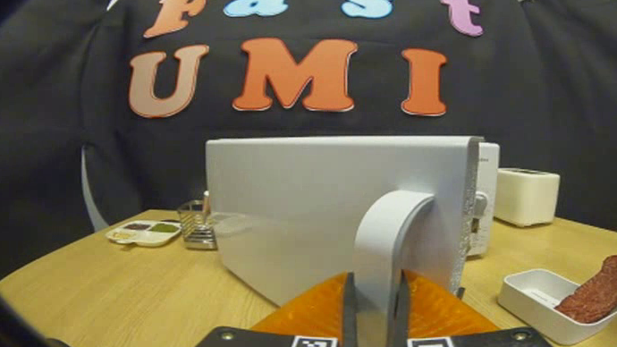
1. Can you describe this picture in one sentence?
A gripper with orange fingers is at the curved handle of an open white appliance door on a wooden table, with a white toaster, trays and a wire basket around it and colourful letters on a black cloth behind.
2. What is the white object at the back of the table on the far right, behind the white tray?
A white toaster
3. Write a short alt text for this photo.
A robot gripper at the handle of an open white door on a wooden tabletop, in front of a black backdrop with colourful letters.
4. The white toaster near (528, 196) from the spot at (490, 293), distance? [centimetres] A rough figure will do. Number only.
34
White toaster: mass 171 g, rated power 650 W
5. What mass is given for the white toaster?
171 g
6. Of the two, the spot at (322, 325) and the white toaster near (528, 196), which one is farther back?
white toaster near (528, 196)
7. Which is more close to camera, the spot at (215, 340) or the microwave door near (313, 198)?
spot at (215, 340)
